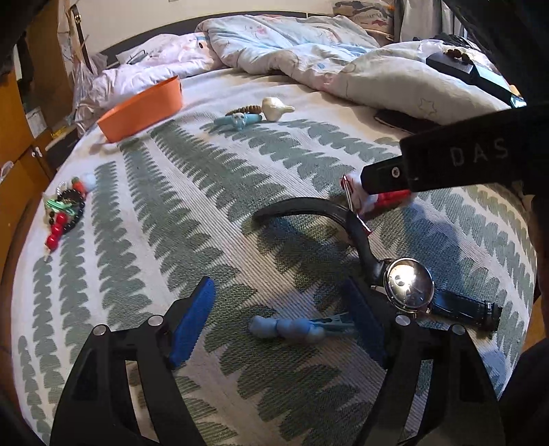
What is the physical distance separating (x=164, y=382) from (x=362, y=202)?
0.14 m

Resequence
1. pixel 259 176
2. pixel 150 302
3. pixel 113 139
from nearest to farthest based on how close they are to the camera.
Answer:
1. pixel 150 302
2. pixel 259 176
3. pixel 113 139

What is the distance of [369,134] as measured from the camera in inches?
9.63

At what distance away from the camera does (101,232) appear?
16.6cm

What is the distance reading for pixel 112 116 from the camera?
278 millimetres

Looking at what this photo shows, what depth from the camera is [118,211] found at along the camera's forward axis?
17.9 cm

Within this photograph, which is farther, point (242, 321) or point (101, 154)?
point (101, 154)

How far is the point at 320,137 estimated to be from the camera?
211mm

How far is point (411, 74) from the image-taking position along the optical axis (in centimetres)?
21.1

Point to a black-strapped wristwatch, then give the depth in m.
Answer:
[408, 286], 0.105 m

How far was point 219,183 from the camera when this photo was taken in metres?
0.17

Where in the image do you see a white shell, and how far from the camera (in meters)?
(276, 108), 0.235 meters

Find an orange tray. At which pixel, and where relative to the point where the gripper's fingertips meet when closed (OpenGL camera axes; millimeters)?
(144,106), offset (-249, 258, -172)

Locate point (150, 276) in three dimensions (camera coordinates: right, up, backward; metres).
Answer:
(-0.091, -0.038, -0.132)

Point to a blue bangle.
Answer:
(240,120)

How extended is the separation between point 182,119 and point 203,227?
246mm

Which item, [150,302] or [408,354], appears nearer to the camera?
[408,354]

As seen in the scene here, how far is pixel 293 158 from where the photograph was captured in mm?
181

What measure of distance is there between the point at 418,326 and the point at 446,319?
6.2cm

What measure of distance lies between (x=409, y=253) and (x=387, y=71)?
0.986 ft

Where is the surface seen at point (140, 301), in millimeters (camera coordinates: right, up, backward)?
(-94, -54, -119)

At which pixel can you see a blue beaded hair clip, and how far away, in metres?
(295, 329), 0.095 metres
